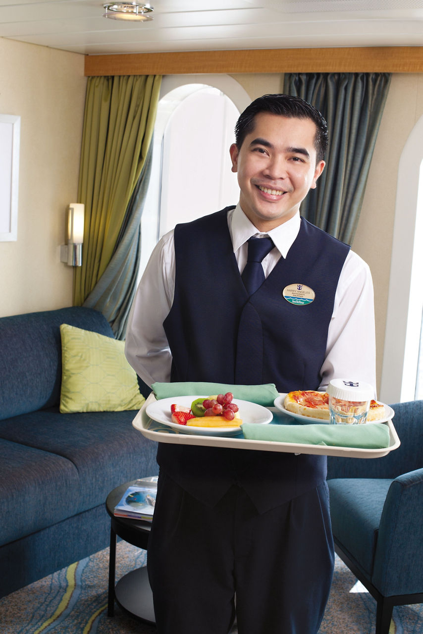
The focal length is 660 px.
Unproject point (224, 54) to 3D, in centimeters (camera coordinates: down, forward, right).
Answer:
(-155, 390, 7)

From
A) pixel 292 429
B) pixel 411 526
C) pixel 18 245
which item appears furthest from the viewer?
pixel 18 245

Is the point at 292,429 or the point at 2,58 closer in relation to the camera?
the point at 292,429

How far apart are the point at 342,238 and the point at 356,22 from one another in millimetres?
1152

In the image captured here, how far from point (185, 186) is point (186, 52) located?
1.76m

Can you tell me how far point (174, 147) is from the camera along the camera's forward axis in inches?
220

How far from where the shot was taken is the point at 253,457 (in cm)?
150

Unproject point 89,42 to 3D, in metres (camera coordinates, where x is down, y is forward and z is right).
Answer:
(-1.64, 3.95, -0.73)

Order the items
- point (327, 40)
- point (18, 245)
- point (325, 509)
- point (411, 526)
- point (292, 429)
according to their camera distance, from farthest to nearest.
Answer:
1. point (18, 245)
2. point (327, 40)
3. point (411, 526)
4. point (325, 509)
5. point (292, 429)

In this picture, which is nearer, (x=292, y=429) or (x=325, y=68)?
(x=292, y=429)

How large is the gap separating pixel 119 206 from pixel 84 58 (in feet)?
3.35

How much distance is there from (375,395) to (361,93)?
260 cm

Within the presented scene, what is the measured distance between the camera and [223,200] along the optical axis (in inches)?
253

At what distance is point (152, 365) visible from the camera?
1.84 m

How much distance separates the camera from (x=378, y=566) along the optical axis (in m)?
2.52

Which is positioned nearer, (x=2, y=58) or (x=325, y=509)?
(x=325, y=509)

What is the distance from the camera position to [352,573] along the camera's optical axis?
2949 mm

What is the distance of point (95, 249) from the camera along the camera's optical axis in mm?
4543

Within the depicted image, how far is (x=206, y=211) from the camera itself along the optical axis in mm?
4840

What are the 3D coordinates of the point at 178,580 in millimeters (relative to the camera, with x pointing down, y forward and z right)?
(615, 1536, -78)

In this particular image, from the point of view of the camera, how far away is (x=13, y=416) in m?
3.65

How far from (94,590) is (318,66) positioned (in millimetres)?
2893

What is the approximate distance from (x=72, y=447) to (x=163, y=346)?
157 centimetres
